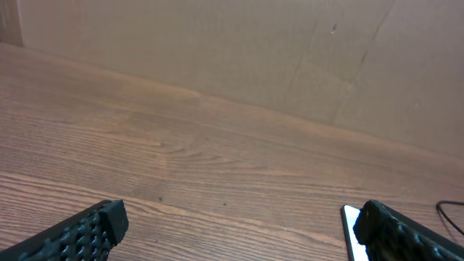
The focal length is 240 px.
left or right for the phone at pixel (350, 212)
right
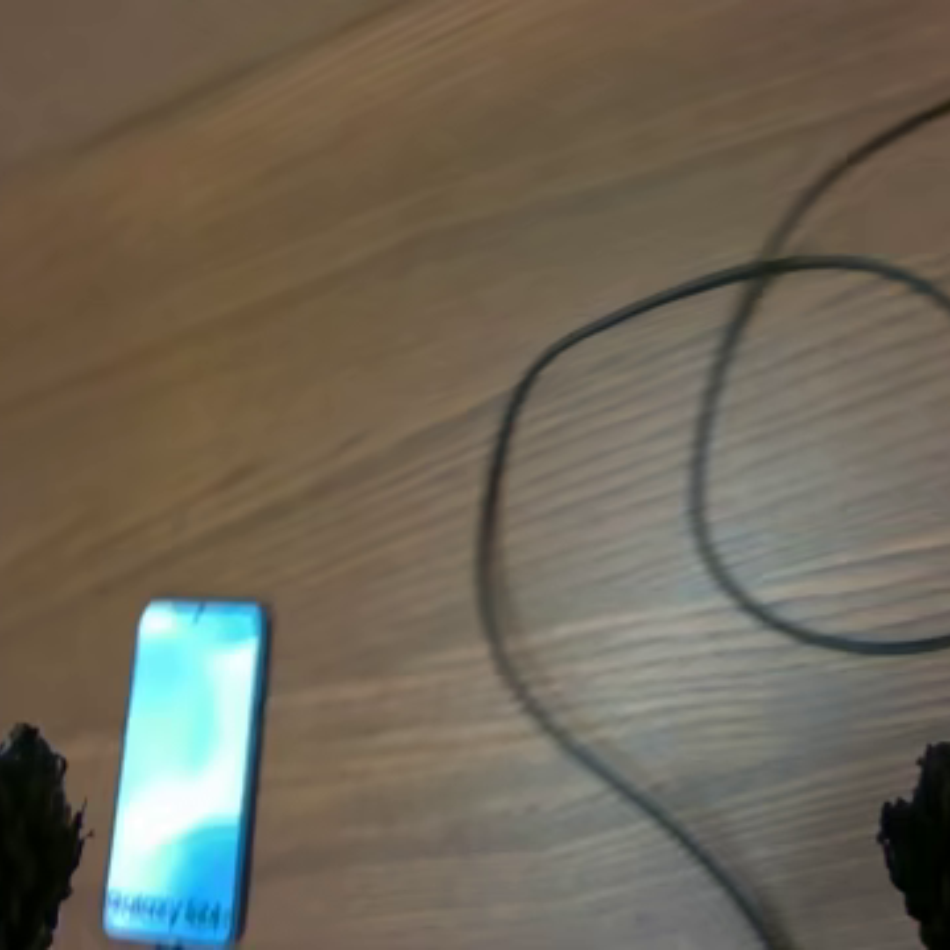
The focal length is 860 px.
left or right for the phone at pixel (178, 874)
left
